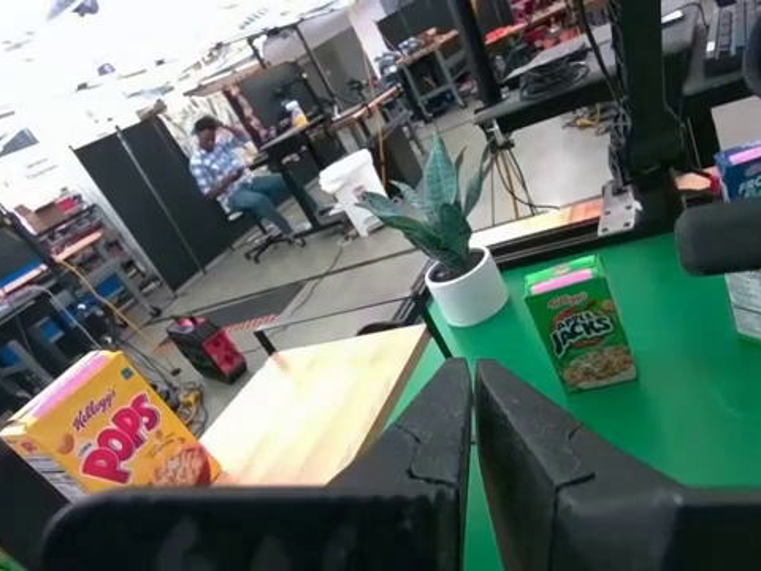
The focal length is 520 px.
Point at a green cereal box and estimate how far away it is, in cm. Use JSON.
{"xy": [569, 300], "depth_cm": 45.9}
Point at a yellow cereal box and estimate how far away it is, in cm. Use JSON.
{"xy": [97, 433], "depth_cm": 32.9}
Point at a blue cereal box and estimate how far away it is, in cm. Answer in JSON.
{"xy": [760, 164], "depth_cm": 49.6}
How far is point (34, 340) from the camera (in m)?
3.271
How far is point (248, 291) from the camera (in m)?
4.556
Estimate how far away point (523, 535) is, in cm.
7.0
